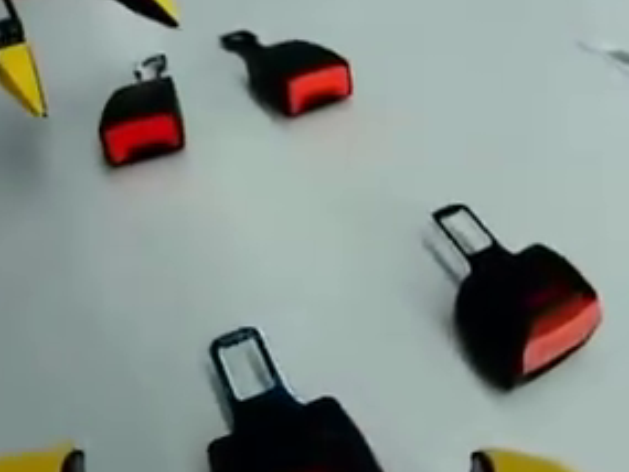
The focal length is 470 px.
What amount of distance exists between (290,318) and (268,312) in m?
0.01

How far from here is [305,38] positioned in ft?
1.25

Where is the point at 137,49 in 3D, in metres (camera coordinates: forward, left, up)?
(0.395, 0.163, 0.180)

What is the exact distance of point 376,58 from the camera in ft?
1.14

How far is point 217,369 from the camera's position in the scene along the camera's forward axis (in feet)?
0.56

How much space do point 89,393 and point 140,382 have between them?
0.02 metres

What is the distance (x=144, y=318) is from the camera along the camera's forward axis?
0.19 metres

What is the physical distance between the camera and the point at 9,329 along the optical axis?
0.19 m

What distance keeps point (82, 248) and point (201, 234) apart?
0.07 meters

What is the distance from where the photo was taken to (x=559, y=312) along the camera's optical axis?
0.505 feet

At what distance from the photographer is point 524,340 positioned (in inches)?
5.91

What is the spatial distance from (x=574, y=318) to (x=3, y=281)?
270mm

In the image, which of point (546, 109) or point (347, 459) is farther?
point (546, 109)

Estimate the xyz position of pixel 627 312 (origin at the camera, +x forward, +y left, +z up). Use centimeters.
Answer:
(18.2, -15.0, -3.4)

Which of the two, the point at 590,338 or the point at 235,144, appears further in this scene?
the point at 235,144

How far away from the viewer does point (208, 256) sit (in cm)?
21.4

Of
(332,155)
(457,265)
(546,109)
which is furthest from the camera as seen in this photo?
(546,109)

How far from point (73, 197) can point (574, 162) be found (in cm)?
30.7

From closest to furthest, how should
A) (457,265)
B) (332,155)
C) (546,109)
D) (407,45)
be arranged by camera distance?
(457,265), (332,155), (546,109), (407,45)

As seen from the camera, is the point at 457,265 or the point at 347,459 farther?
the point at 457,265

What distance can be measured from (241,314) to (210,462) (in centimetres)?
7.2

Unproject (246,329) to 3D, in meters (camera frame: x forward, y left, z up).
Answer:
(0.183, 0.027, -0.038)

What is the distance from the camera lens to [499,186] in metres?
0.24
